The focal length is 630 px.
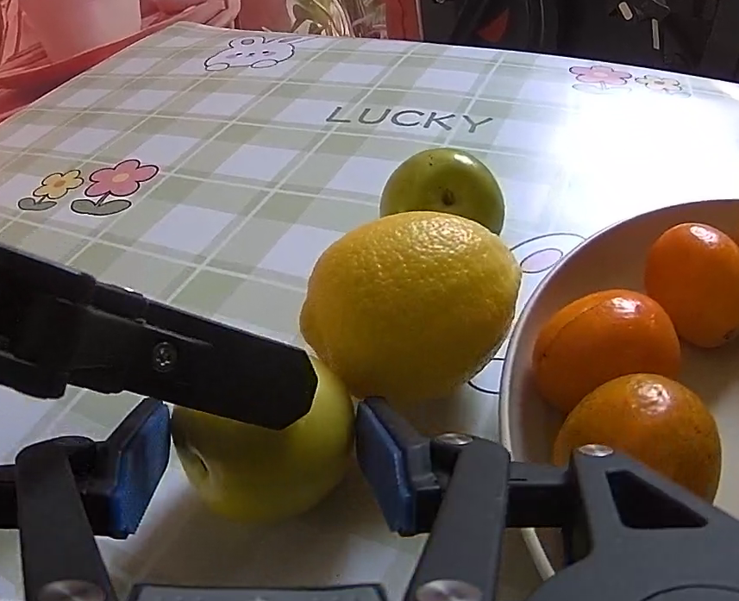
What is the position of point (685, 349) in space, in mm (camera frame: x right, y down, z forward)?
(104, 17, 194)

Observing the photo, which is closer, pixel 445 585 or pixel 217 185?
pixel 445 585

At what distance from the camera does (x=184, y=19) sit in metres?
0.651

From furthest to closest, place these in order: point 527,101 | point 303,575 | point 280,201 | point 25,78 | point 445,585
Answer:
1. point 25,78
2. point 527,101
3. point 280,201
4. point 303,575
5. point 445,585

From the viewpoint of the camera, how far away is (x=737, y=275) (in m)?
0.176

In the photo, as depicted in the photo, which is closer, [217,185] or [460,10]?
[217,185]

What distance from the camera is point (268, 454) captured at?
12.3 centimetres

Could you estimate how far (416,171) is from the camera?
214 mm

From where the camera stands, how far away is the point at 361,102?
1.162 ft

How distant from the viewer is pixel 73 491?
3.01 inches

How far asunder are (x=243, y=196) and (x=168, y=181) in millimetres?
47

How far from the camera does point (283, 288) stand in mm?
233

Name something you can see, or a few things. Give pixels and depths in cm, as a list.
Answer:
- large yellow citrus (410, 319): 16.7 cm

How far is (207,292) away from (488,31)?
1.077 meters

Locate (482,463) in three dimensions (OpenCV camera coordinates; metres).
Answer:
(0.018, 0.025, 0.095)

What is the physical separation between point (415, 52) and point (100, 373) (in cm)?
36.9

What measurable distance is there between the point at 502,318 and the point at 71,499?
12.6 cm

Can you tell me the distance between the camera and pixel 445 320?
167 mm
